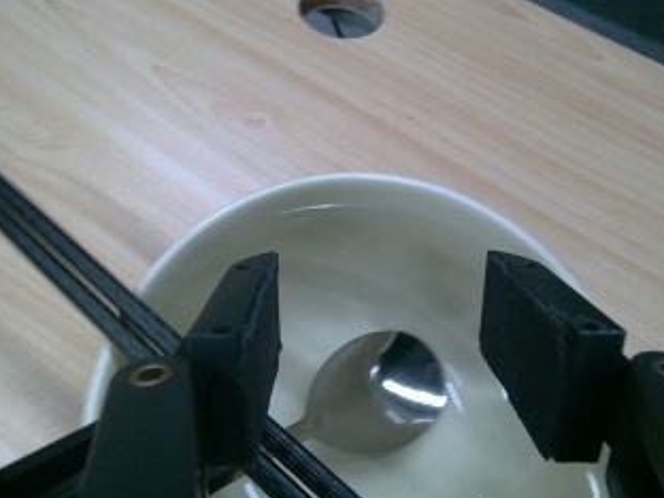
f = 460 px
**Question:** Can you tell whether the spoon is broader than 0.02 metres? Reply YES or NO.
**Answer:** YES.

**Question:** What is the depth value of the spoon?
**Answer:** Approximately 0.141 metres.

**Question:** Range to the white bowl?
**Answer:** Depth: 0.142 metres.

